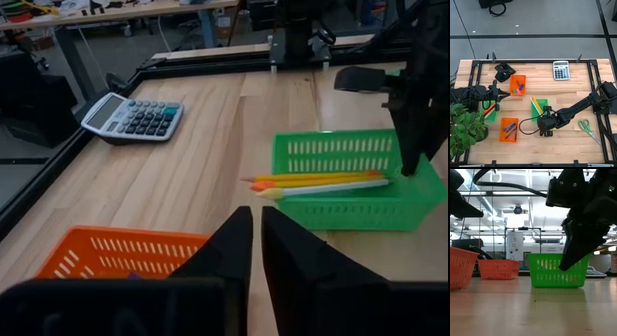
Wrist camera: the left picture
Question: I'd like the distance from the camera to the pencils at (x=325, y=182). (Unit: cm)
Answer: 30.9 cm

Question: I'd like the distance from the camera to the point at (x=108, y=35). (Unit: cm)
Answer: 417.0 cm

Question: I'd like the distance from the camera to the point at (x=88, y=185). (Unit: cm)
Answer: 43.2 cm

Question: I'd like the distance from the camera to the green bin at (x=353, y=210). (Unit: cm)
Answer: 26.7 cm

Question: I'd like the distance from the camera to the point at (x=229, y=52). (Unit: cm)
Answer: 74.3 cm

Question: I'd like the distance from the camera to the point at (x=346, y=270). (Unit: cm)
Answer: 6.1 cm

